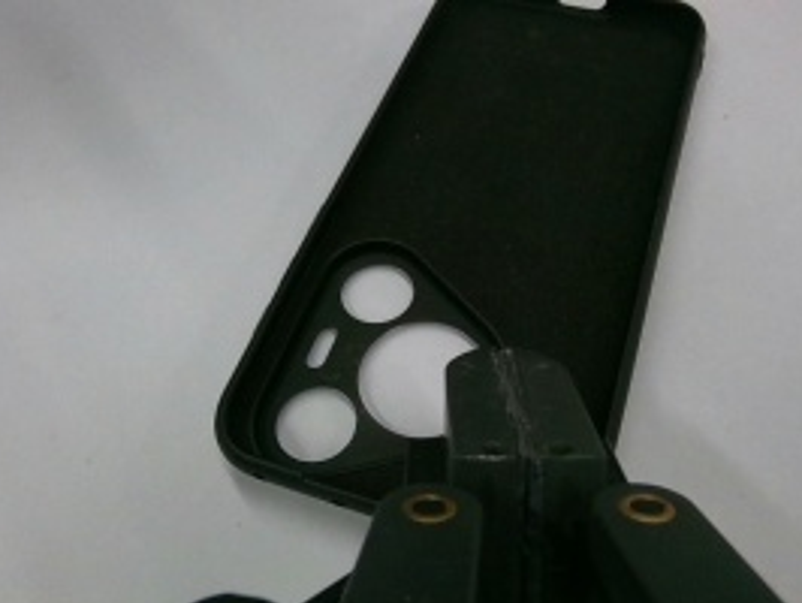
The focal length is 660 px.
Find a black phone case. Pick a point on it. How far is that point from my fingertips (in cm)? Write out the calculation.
Where the fingertips would meet: at (496, 399), depth ≈ 11.2 cm
Black phone case: at (502, 191), depth ≈ 17.1 cm
Ahead = object depth - fingertip depth = 17.1 - 11.2 = 5.9 cm
Right of the fingertips ≈ 0.6 cm
Down from the fingertips ≈ -5.1 cm
Distance = sqrt(ahead^2 + right^2 + down^2) = sqrt(5.9^2 + 0.6^2 + (-5.1)^2) = 7.8 cm
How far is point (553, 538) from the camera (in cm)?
7.5
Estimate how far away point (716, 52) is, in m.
0.193
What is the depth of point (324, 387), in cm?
14.7
